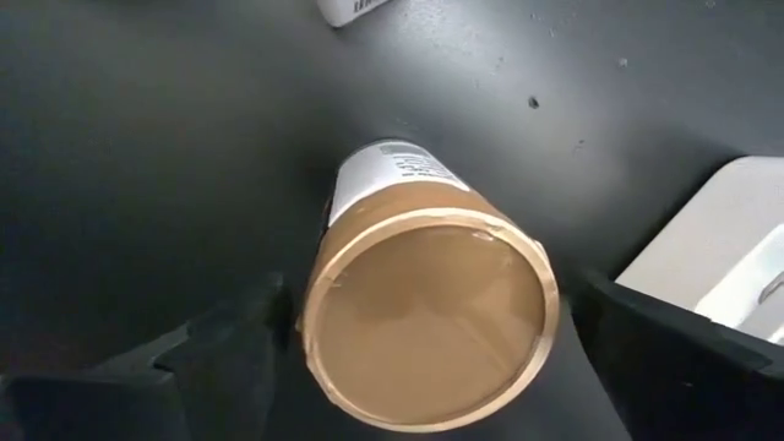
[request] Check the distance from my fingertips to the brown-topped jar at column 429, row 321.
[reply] 0.012 meters
